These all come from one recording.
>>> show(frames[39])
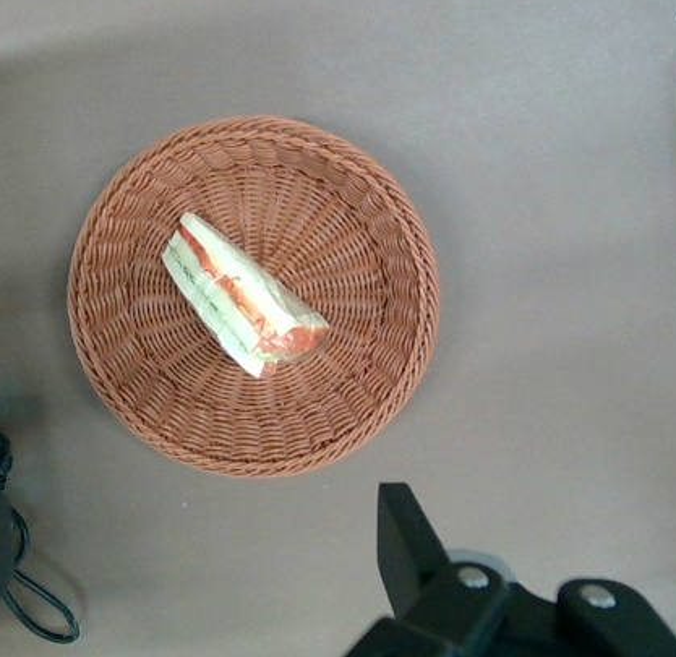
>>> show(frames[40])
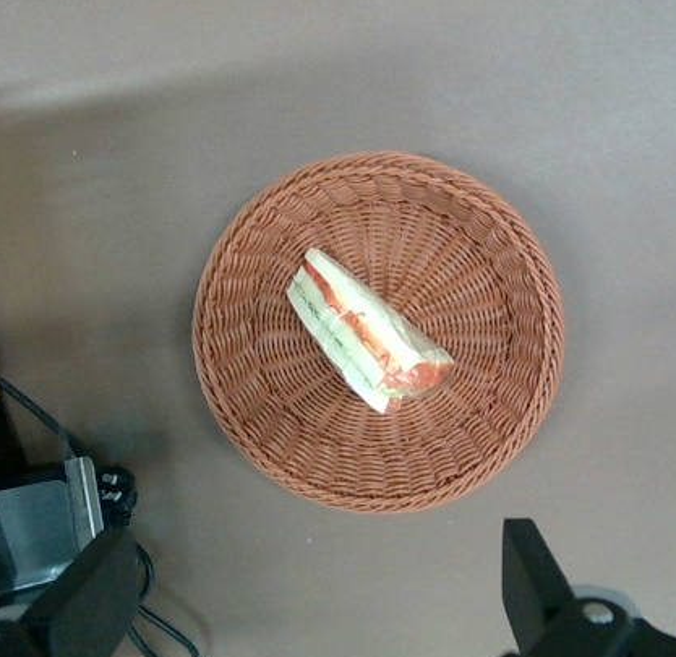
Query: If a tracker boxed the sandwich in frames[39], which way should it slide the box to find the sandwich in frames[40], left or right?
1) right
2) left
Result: 1
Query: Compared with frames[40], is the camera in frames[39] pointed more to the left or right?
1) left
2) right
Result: 2
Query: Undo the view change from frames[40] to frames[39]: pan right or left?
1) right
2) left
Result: 2
